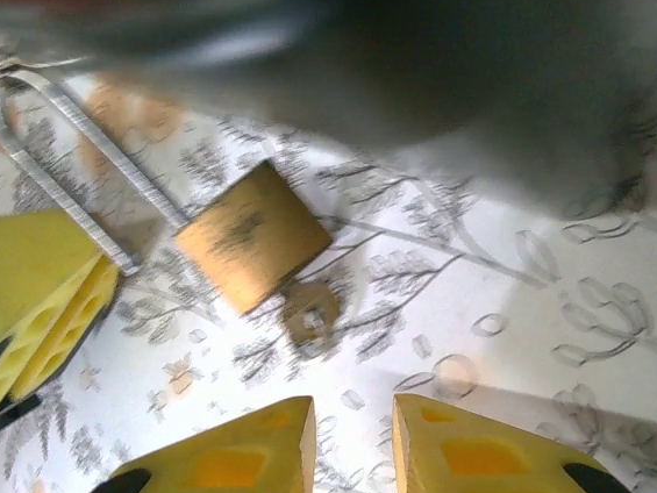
viewer distance to the brass padlock at (x=252, y=234) (m): 0.11
viewer distance to the point at (x=522, y=381) (m): 0.09
viewer distance to the point at (x=290, y=427) (m): 0.08
viewer distance to the point at (x=563, y=471) (m): 0.06
viewer distance to the point at (x=9, y=215) (m): 0.12
viewer distance to the point at (x=337, y=434) (m): 0.11
camera-to-point at (x=176, y=301) distance (m): 0.16
